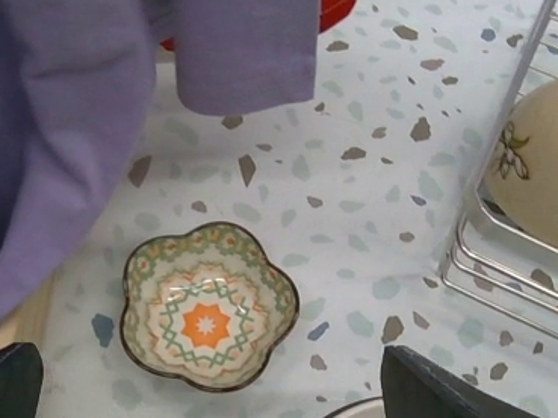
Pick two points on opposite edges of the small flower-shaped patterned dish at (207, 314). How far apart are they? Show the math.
Actual size ≈ 9.5 cm
Opposite edges: (155, 373), (250, 235)
Size in the image = √((250 − 155)² + (373 − 235)²) = 168 px
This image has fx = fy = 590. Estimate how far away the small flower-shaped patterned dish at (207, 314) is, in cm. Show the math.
Distance from the camera = focal length × actual size / size in the image = 590 × 9.5 / 168 = 33.4 cm
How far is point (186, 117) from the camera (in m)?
0.431
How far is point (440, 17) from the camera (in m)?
0.497
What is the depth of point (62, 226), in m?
0.283
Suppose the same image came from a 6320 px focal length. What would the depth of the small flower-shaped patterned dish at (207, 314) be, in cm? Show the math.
Distance from the camera = focal length × actual size / size in the image = 6320 × 9.5 / 168 = 357.4 cm
